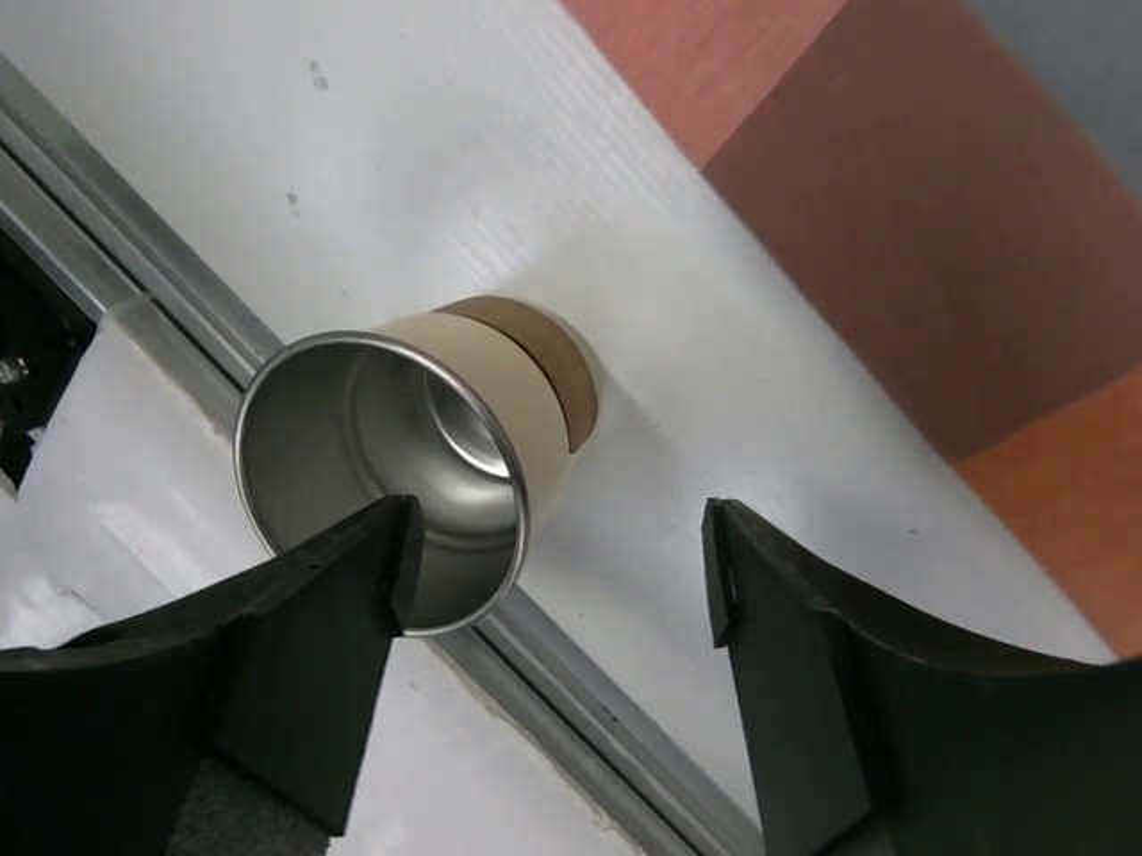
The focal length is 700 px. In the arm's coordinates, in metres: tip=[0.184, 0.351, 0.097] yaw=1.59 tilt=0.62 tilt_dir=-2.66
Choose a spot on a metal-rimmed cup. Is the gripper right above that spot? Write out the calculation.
Metal-rimmed cup: pixel (363, 428)
Spot straight below the gripper: (648, 405)
Error right in the picture ≈ -0.078 m
Error up in the picture ≈ -0.004 m
Picture right, in the arm's axes = (cos(yaw), sin(yaw)) = (cos(1.59), sin(1.59)) = (-0.019, 1.000)
Picture up, in the arm's axes = (-sin(yaw), cos(yaw)) = (-1.000, -0.019)
Move = error right * picture right + error up * picture up = -0.078 * (-0.019, 1.000) + (-0.004) * (-1.000, -0.019) = (0.005, -0.078) m
Target = tip + move = (0.184, 0.351) + (0.005, -0.078) = (0.189, 0.273) m
Length of the move = sqrt(0.005^2 + (-0.078)^2) = 0.078 m
Lined up (within 0.02 m)? 0.078 >= 0.02, so no
